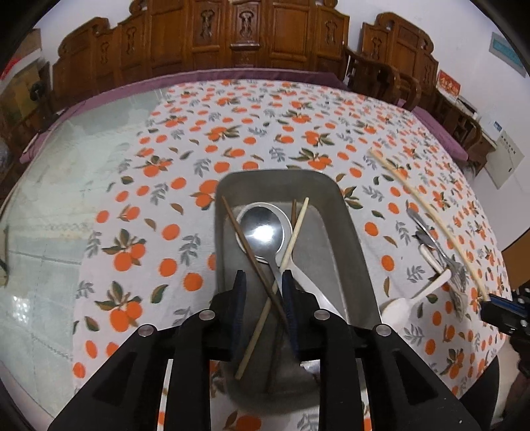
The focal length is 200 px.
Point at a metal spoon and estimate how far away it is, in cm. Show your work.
Location: (262, 228)
Opposite edges: (255, 255), (283, 240)
Span in pixels = √((283 - 255)² + (255 - 240)²) = 32 px
Actual span ≈ 3.1 cm
Depth = focal length × actual span / span in pixels = 200 × 3.1 / 32 = 19.4 cm
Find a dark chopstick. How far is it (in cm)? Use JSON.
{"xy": [236, 226], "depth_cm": 18.9}
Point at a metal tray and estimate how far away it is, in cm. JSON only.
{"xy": [328, 252], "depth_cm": 21.5}
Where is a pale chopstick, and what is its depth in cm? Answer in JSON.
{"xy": [265, 310], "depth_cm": 17.0}
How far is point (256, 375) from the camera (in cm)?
14.5
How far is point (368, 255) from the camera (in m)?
0.218
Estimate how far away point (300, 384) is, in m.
0.143
